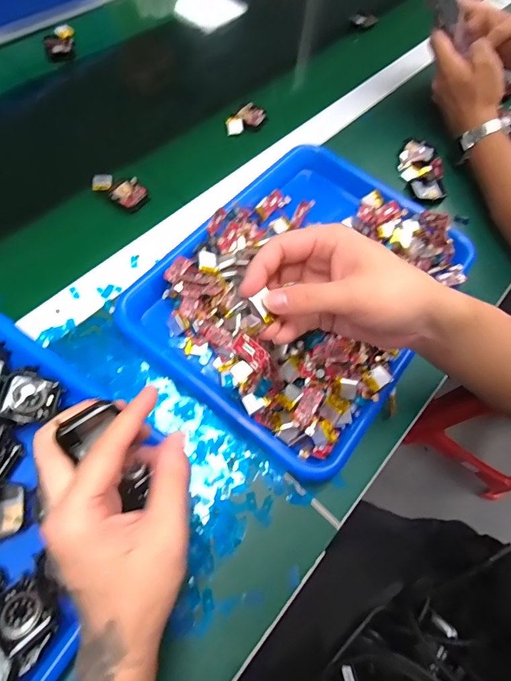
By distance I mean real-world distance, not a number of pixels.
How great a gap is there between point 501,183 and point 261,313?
401mm

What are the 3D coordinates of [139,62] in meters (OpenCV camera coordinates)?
(-0.315, -0.757, 1.055)

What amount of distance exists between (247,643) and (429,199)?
509 mm

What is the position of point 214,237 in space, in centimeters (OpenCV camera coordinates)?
(-4.3, -10.8, 40.7)

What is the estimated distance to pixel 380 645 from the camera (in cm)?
34.9

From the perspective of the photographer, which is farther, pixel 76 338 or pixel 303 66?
pixel 303 66

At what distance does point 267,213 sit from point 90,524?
0.359m

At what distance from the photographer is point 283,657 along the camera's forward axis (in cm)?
37.6

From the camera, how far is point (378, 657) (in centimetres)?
34.4

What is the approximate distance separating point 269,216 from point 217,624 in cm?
39.0

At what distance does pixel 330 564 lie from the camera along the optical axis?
0.408 m

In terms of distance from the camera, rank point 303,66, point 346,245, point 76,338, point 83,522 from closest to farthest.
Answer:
point 83,522, point 346,245, point 76,338, point 303,66

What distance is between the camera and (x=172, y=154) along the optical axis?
0.487 m

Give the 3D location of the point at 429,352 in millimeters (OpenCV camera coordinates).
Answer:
(129, 9, 288)

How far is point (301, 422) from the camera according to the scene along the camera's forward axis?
326 mm

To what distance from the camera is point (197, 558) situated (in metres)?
0.304

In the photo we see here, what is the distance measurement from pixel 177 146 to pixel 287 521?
0.444 m

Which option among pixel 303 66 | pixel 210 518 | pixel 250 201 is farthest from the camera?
pixel 303 66

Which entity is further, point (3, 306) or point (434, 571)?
point (3, 306)

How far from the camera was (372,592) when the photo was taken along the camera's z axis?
384 millimetres

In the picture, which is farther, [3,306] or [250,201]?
[3,306]

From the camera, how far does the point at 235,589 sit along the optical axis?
30.1 cm

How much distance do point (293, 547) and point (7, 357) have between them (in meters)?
0.295
